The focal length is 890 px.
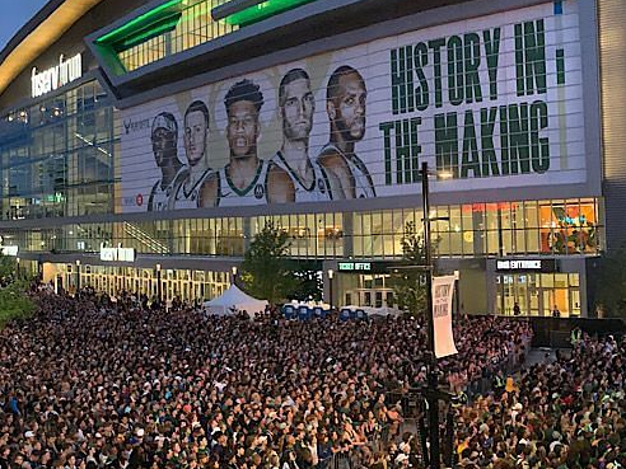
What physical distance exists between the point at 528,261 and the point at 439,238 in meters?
6.01

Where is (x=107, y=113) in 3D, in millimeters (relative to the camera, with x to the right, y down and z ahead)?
(-17083, -10107, 76776)

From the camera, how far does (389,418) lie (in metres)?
19.4

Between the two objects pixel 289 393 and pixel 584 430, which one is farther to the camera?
pixel 289 393

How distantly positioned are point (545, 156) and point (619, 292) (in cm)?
921

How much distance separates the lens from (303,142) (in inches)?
2196

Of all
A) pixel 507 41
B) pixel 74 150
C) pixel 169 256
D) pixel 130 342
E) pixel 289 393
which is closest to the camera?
pixel 289 393

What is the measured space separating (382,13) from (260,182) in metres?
14.3

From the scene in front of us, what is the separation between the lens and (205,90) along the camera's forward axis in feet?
210

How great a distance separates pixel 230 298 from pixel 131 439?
21.7 metres

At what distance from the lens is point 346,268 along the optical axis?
5226 cm

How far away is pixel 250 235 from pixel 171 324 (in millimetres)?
24922

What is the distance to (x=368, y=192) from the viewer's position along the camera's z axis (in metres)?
51.2

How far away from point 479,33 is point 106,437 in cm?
3492

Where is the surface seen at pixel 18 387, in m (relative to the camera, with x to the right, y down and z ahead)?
(-7.69, 4.03, 24.04)

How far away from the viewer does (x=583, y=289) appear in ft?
138

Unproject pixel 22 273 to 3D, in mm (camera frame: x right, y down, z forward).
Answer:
(-9941, 1383, 31579)

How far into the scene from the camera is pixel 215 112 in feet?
207

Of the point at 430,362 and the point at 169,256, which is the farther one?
the point at 169,256

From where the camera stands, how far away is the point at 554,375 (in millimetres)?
20812

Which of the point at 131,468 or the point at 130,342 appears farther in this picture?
the point at 130,342

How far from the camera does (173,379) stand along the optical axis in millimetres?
23428

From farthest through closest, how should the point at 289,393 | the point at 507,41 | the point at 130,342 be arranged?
1. the point at 507,41
2. the point at 130,342
3. the point at 289,393
